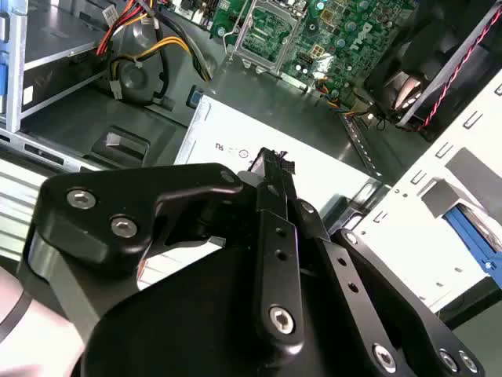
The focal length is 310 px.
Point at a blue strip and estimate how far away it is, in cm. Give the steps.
Location: (471, 231)
Opposite edges: (471, 252), (485, 240)
Size in the image = √((485 − 471)² + (252 − 240)²) = 18 px
Physical size ≈ 1.9 cm
Depth = focal length × physical size ÷ size in the image = 310 × 1.9 ÷ 18 = 32.7 cm
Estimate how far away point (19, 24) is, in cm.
17.0
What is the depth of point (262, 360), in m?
0.060
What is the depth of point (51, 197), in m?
0.069
